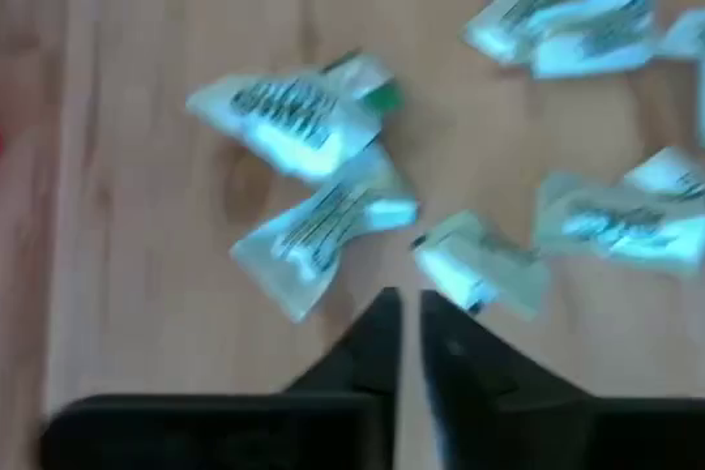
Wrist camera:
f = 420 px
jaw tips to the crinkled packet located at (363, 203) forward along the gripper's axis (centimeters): 4.6
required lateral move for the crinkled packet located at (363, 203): left
